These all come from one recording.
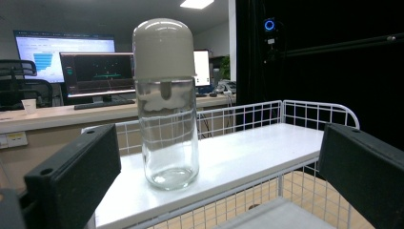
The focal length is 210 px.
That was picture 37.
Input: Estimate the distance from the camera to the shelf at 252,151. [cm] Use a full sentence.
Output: The shelf at 252,151 lies at roughly 30.6 centimetres from the camera.
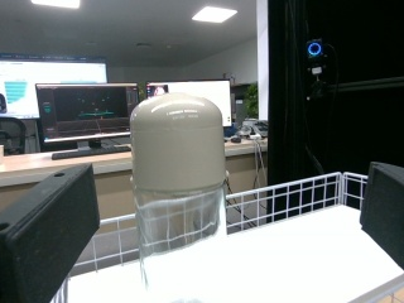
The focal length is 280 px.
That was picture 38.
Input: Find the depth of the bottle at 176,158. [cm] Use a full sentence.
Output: The bottle at 176,158 sits 15.3 centimetres from the camera.
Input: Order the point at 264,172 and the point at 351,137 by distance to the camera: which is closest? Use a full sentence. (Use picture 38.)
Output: Weighing the point at 264,172 against the point at 351,137 for camera distance, the nearer is the point at 351,137.
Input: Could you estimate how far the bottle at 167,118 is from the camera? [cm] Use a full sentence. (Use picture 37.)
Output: Measured from the camera, the bottle at 167,118 is 19.2 centimetres away.
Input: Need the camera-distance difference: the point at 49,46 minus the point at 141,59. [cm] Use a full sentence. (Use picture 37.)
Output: The point at 49,46 sits deeper in the scene than the point at 141,59, by 341.6 centimetres.
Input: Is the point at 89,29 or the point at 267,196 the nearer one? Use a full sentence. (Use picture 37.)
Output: Depth-wise, of the point at 89,29 and the point at 267,196, the nearer is the point at 267,196.
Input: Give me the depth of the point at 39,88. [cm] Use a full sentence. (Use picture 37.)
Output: Measured from the camera, the point at 39,88 is 202.2 centimetres away.
